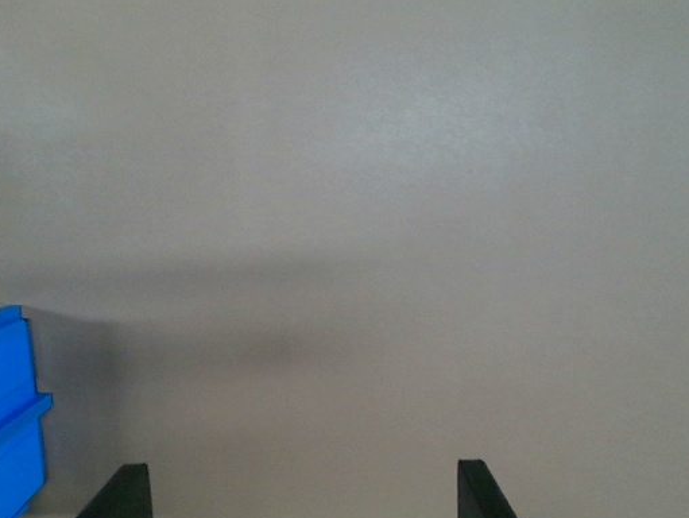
Estimate, in the real 3D scene, the distance from pixel column 588, row 294 to pixel column 64, row 173. Tell me briefly. -> Straight line: 635 mm.
Depth estimate for pixel column 64, row 173, please. Answer in a sentence. -> I'd estimate 609 mm.
How far do you reckon pixel column 42, row 327 is from pixel column 244, row 288? Answer in a sentence. -> I get 262 mm.
Pixel column 409, row 447 closer than 1000 mm to the lens? Return a boolean. -> true
How far from pixel column 409, row 447 is pixel column 294, row 118? Tell me briefly. -> roughly 425 mm
Find the distance between pixel column 294, row 118 and the camera. Tell me briefly. -> About 595 mm.
